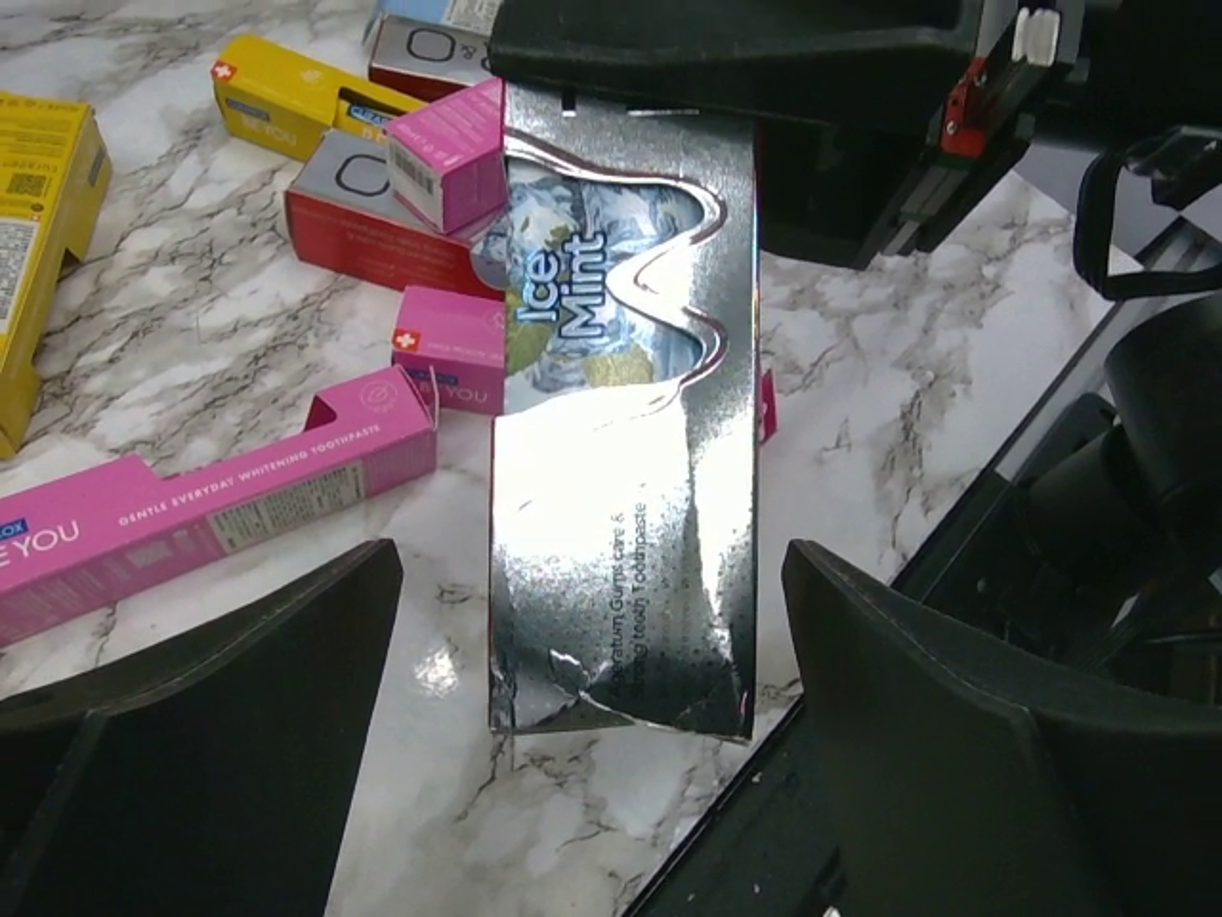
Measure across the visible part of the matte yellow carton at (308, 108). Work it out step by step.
True span: about 4.7 cm
Endpoints: (290, 155), (326, 65)
Span in pixels = sqrt((326 - 290)^2 + (155 - 65)^2) = 97 px
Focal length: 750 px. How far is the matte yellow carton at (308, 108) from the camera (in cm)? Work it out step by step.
Distance = focal length * true span / span in pixels = 750 * 4.7 / 97 = 36.3 cm
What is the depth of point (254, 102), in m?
0.356
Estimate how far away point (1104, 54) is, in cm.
13.7
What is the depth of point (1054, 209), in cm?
50.6
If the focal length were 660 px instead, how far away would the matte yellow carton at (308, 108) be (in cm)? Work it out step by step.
Distance = focal length * true span / span in pixels = 660 * 4.7 / 97 = 32.0 cm
